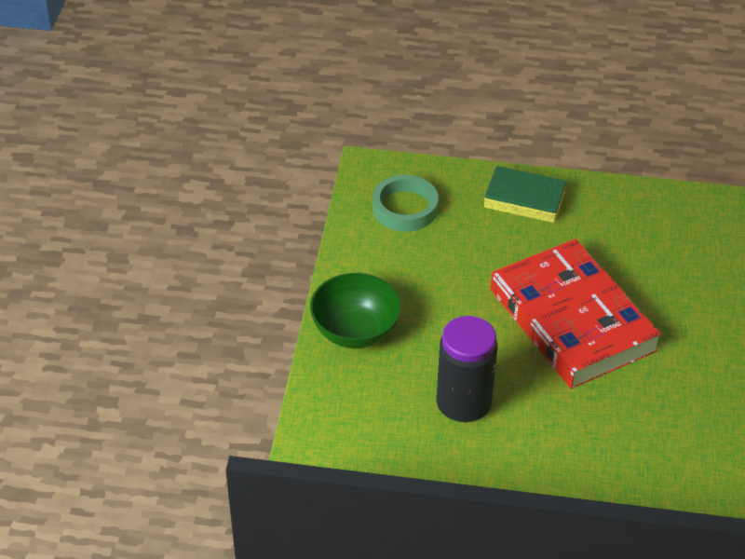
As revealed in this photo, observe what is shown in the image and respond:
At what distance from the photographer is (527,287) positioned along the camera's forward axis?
2034 mm

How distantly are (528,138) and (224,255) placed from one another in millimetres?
805

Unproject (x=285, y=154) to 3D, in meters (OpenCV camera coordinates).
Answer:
(-0.206, -0.296, 3.494)

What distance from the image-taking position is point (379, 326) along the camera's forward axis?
2023mm

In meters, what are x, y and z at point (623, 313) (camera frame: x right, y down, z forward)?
(0.340, 0.046, 2.002)

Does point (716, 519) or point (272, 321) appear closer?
point (716, 519)

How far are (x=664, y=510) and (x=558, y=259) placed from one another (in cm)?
54.9

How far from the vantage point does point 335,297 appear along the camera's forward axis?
2.037m

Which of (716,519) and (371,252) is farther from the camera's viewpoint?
(371,252)

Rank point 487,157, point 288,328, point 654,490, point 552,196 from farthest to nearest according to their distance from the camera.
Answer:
point 487,157, point 288,328, point 552,196, point 654,490

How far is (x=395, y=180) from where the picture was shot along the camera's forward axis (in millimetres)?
2198

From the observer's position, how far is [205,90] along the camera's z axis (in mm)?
3652

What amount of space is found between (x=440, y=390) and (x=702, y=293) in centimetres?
43.7

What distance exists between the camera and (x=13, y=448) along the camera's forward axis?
2.895 meters

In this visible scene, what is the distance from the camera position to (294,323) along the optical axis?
10.254 ft

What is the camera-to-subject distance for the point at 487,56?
375.5 cm

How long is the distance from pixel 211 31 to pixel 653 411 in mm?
2198
